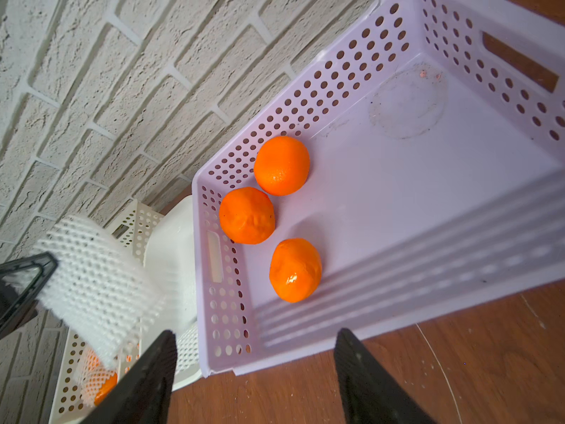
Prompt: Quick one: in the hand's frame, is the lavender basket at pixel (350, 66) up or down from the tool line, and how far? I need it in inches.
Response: Up 4.0 in.

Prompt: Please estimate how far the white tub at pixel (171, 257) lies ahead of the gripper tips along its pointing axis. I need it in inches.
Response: 11.6 in.

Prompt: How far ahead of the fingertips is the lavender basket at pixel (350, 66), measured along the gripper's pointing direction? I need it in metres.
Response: 0.250 m.

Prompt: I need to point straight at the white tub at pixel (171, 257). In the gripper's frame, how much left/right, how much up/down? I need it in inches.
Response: Left 6.3 in, then down 7.3 in.

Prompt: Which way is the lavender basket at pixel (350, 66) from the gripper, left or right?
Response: Right.

